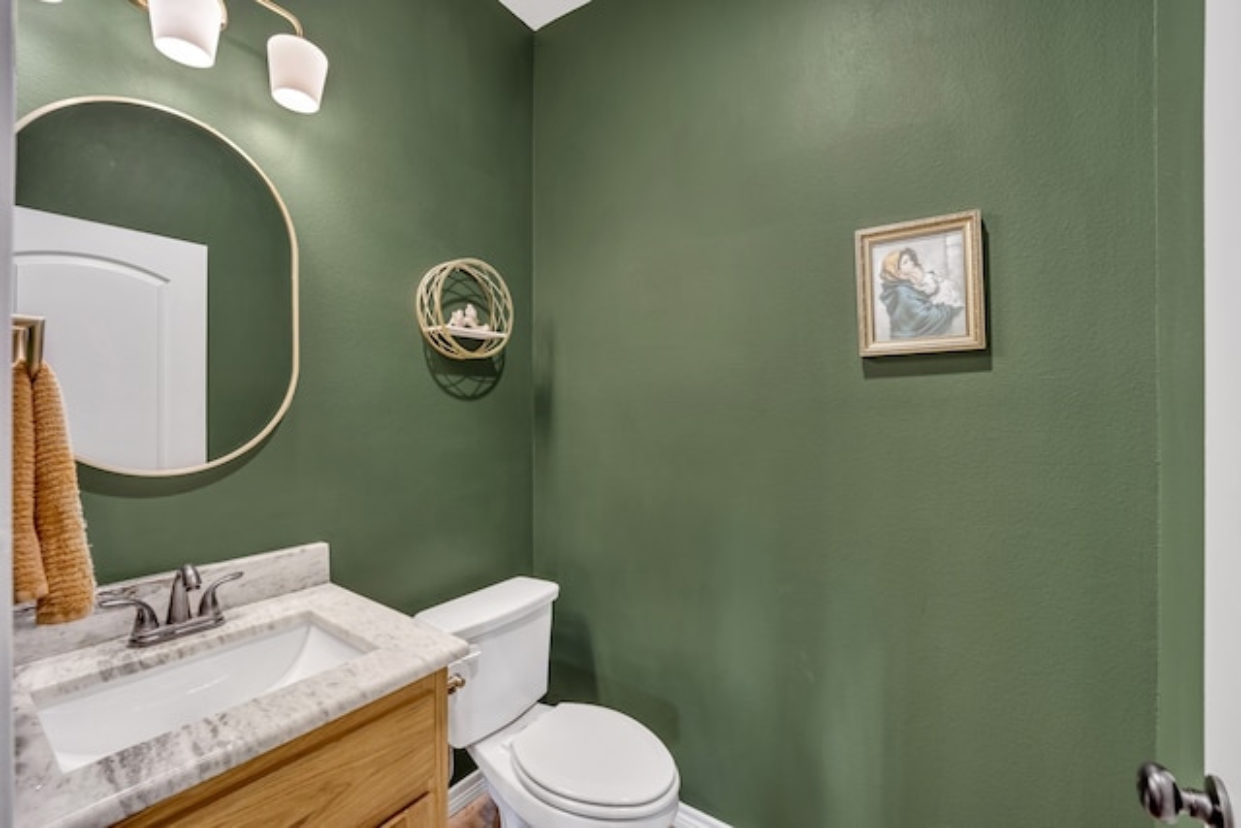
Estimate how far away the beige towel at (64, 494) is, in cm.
57.4
